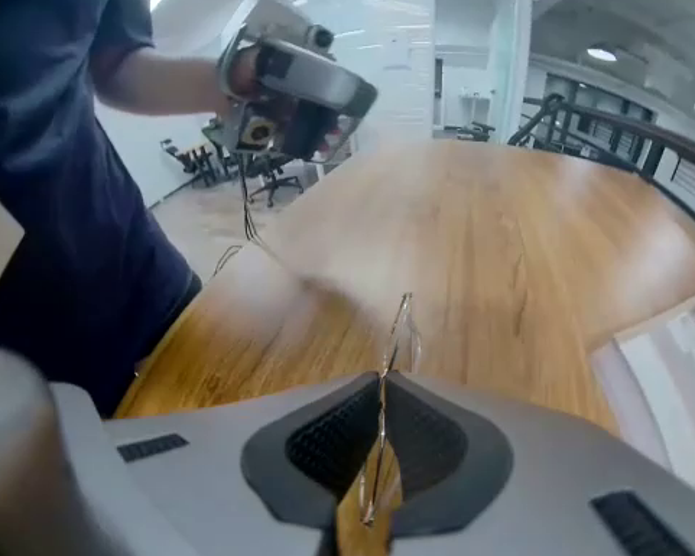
Operator: between the wooden table seen at [522, 246] and the spot at pixel [478, 344] which is further from camera
Robot: wooden table seen at [522, 246]
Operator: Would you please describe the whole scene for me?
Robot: A gripper with dark pads holds a thin, transparent object above a large wood-grain surface in a bright indoor room. A person stands on the left, holding a grey device with trailing wires. Glass panels and a dark railing are visible in the background.
Operator: Give the 3D distance separating the wooden table seen at [522, 246] and the spot at pixel [478, 344]. (in cm) Leave out the unit.
Robot: 15.4
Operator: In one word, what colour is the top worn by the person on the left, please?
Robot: Navy
Operator: Which lies at the greater depth: the spot at pixel [366, 127] or the spot at pixel [208, 380]?
Robot: spot at pixel [366, 127]
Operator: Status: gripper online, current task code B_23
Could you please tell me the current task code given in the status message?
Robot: The current task code is B_23.
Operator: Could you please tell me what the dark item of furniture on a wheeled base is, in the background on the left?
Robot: It is an office chair.
